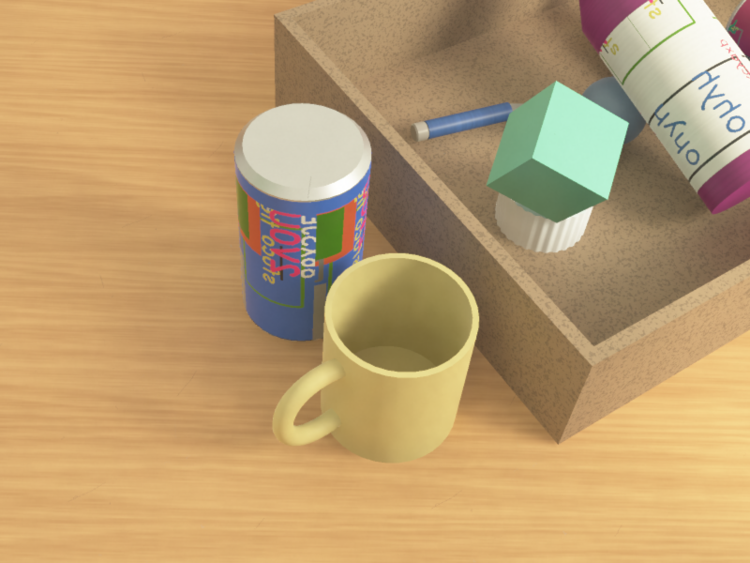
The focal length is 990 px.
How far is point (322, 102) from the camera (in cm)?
60.0
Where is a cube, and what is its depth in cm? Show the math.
Position in the image: (558, 154)
Opposite edges: (530, 208), (588, 99)
Apparent size = √((588 - 530)² + (208 - 99)²) = 123 px
Physical size ≈ 6.8 cm
Depth = focal length · physical size / apparent size = 990 · 6.8 / 123 = 54.7 cm
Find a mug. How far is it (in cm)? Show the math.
Position in the image: (389, 334)
Opposite edges: (354, 453), (406, 254)
Apparent size = √((406 - 354)² + (453 - 254)²) = 206 px
Physical size ≈ 10.6 cm
Depth = focal length · physical size / apparent size = 990 · 10.6 / 206 = 50.9 cm
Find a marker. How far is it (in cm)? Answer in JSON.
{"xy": [461, 121], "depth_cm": 65.0}
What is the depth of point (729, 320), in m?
0.54
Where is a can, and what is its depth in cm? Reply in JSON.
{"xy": [298, 213], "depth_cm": 46.2}
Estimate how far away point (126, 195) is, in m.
0.61
